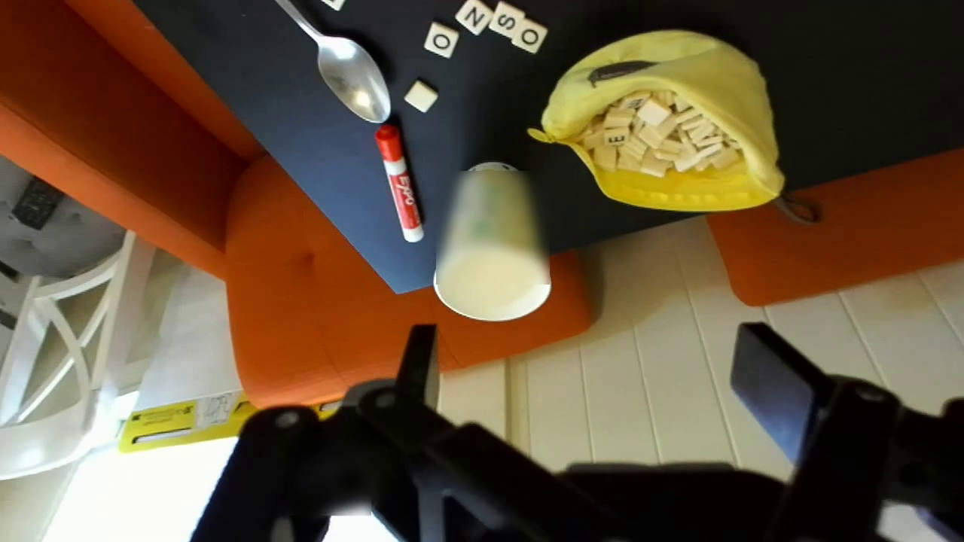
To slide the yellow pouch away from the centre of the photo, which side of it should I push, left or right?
Left
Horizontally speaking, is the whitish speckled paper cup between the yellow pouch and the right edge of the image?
No
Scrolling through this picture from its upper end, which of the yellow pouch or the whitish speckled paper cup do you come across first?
The yellow pouch
